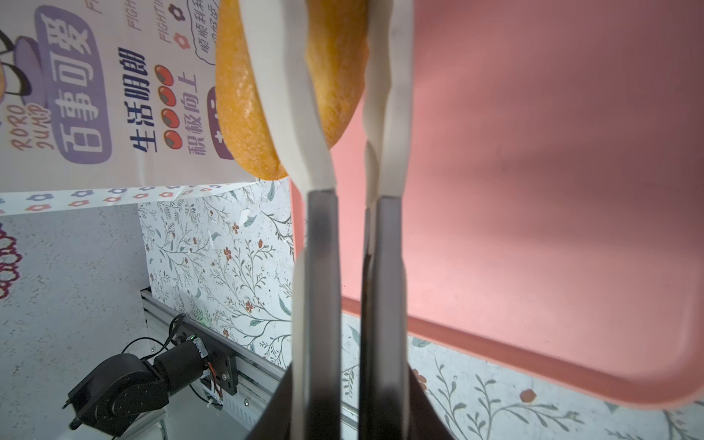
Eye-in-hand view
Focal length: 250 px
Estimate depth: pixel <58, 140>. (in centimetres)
16.2 cm

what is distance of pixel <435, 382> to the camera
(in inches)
7.9 in

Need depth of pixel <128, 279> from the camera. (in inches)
23.5 in

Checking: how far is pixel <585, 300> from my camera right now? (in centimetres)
13.8 cm

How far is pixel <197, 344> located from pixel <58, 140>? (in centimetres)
36.2 cm

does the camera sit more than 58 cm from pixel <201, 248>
no

